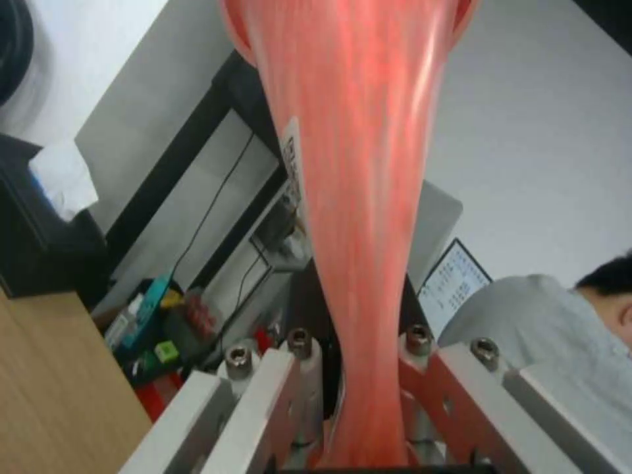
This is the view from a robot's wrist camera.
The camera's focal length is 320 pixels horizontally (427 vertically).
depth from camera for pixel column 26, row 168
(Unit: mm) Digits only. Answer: 526
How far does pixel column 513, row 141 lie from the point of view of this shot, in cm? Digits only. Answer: 224.6
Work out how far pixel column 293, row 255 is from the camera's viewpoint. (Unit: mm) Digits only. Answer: 2132
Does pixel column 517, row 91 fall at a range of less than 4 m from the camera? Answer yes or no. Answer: Yes
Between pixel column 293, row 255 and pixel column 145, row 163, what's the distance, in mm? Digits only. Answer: 1392
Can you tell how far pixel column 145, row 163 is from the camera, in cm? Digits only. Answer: 78.4
